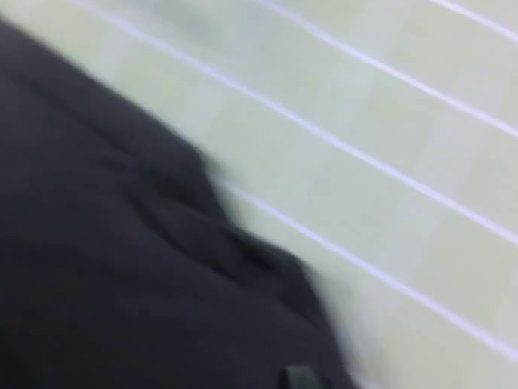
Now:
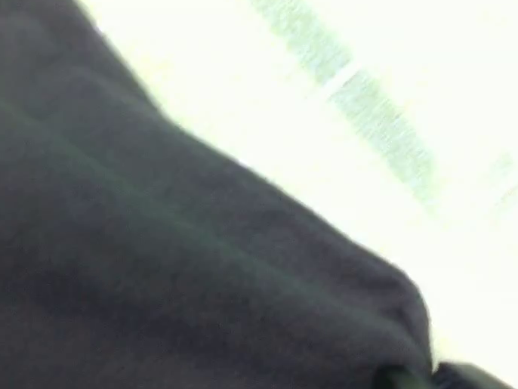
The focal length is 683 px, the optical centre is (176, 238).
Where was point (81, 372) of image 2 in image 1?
[38, 172]
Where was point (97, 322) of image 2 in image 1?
[38, 145]
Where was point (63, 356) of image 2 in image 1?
[28, 167]
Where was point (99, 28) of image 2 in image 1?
[5, 9]
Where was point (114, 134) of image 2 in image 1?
[23, 56]
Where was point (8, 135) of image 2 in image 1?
out of view
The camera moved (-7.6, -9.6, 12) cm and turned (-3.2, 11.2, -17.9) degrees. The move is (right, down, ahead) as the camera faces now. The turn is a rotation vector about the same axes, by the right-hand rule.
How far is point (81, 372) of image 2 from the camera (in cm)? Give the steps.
In image 1: (38, 172)
Lens distortion: small
Without the rotation = (38, 172) rotated by (3.2, -11.2, 17.9) degrees = (-72, 65)
Disparity in y = 65 − 372 = -307 px
Pixels from centre = 65 − 238 = -173 px
Depth = (focal length × move down − pixels from centre × move ahead) / disparity = (683 × (-9.6) − (-173) × 12) / (-307) = (-6556.8 − (-2076)) / (-307) = -4480.8 / (-307) = 14.6 cm
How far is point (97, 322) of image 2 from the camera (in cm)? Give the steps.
In image 1: (38, 145)
Lens distortion: small
Without the rotation = (38, 145) rotated by (3.2, -11.2, 17.9) degrees = (-64, 38)
Disparity in y = 38 − 322 = -284 px
Pixels from centre = 38 − 238 = -200 px
Depth = (focal length × move down − pixels from centre × move ahead) / disparity = (683 × (-9.6) − (-200) × 12) / (-284) = (-6556.8 − (-2400)) / (-284) = -4156.8 / (-284) = 14.6 cm
